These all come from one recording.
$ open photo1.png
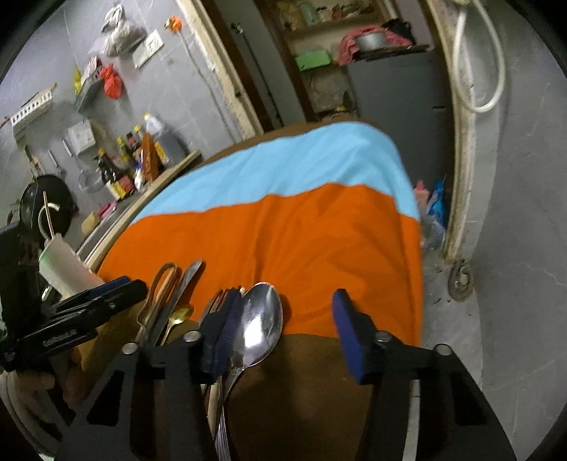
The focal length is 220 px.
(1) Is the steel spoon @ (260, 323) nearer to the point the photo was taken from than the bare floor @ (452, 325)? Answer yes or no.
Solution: yes
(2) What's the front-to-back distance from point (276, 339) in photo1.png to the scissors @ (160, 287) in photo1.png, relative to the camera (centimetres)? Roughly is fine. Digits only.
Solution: 8
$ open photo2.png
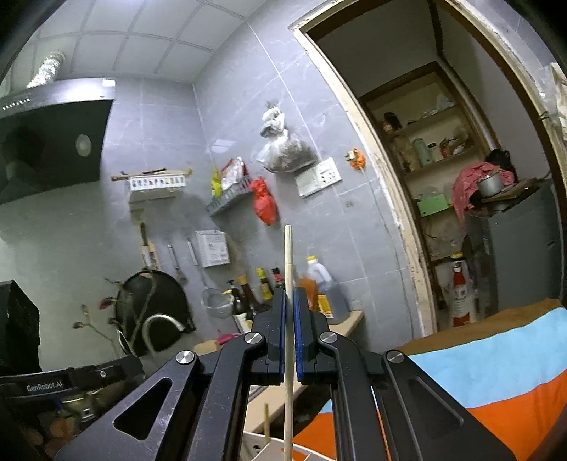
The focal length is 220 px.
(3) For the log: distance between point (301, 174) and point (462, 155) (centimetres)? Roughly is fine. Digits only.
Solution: 160
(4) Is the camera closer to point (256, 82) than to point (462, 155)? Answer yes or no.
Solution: yes
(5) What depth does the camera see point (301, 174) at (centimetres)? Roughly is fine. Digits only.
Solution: 78
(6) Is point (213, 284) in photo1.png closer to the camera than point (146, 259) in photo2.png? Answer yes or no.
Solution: yes
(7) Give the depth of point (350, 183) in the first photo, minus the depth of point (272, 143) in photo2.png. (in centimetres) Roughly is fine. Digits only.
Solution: -53
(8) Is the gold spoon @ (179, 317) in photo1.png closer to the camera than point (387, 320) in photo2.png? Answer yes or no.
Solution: yes
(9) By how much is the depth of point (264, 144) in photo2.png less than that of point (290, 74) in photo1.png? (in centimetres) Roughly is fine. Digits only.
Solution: 53
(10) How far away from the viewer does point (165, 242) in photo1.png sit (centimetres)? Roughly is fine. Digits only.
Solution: 28
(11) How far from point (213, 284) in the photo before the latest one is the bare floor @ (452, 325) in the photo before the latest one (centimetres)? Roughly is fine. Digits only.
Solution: 89
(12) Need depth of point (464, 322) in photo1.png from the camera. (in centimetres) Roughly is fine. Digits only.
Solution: 60
